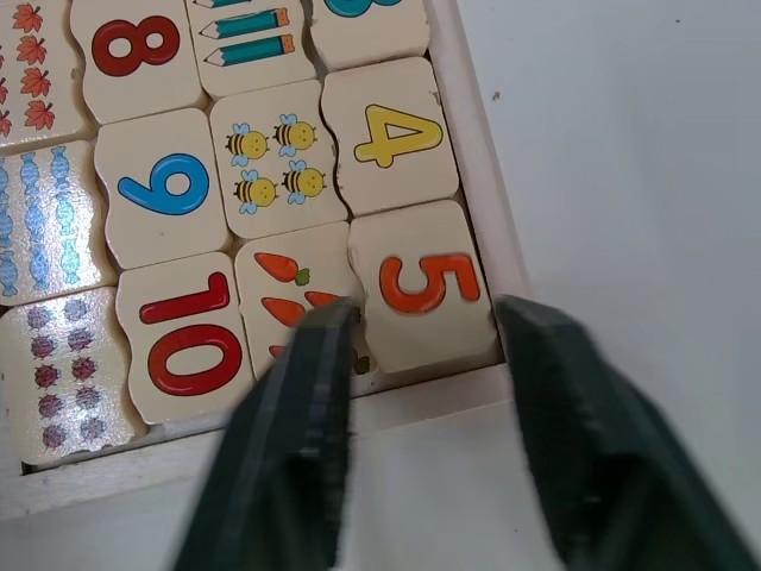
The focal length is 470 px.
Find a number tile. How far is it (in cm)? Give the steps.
Location: (413, 256)
Opposite edges: (404, 208), (436, 362)
Span in pixels = sqrt((436 - 404)^2 + (362 - 208)^2) = 157 px
True span: about 3.5 cm
Depth = focal length * true span / span in pixels = 470 * 3.5 / 157 = 10.5 cm
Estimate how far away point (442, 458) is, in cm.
10.7
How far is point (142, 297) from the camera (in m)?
0.106
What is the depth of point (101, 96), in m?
0.110
